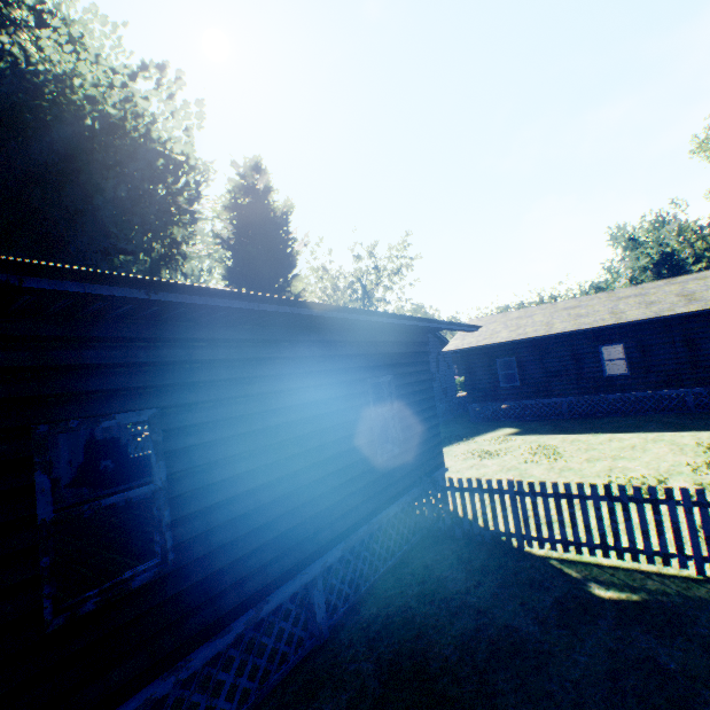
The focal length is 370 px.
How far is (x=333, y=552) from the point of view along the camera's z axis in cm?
551

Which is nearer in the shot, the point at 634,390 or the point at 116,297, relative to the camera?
the point at 116,297

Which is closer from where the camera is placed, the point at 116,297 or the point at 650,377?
the point at 116,297

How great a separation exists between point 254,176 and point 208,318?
17.7m

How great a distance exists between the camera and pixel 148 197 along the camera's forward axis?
17432mm

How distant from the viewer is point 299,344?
18.7 feet

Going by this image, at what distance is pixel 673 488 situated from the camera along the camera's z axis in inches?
347

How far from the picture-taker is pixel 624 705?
12.2ft

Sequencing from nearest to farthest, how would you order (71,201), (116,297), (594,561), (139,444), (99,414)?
(116,297) < (99,414) < (594,561) < (71,201) < (139,444)

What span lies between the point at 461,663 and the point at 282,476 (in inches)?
123

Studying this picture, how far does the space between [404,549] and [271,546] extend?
3.69 meters

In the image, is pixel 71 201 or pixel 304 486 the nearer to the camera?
pixel 304 486

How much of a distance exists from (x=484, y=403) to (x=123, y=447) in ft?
59.7

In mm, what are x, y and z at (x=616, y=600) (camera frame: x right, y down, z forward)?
(3676, 3450, 5247)

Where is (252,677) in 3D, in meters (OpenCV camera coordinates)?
(-1.30, 4.10, 4.72)

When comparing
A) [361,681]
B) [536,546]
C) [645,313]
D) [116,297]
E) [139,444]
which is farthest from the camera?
[139,444]

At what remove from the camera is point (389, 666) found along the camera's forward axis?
4600 millimetres

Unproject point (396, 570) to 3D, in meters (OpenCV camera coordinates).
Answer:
(0.75, 3.95, 6.80)

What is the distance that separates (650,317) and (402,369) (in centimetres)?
1469

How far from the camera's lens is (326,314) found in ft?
14.2

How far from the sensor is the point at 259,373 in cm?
496

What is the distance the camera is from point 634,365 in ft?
58.5

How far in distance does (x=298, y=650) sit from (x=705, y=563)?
6306 mm
